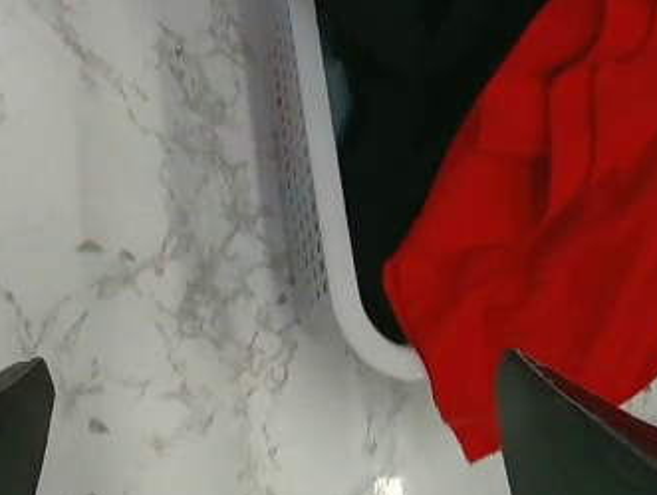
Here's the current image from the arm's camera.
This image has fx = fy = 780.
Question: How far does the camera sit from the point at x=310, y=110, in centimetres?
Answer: Estimated at 36.5 cm.

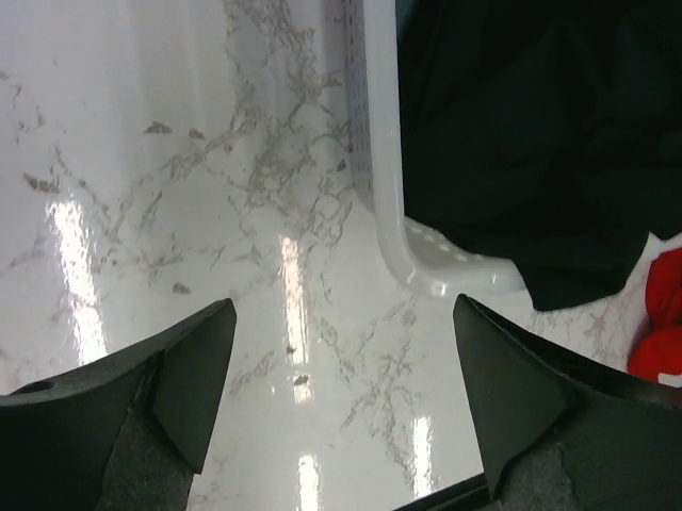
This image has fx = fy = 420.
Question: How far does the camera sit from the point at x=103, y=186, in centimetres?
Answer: Estimated at 22.1 cm.

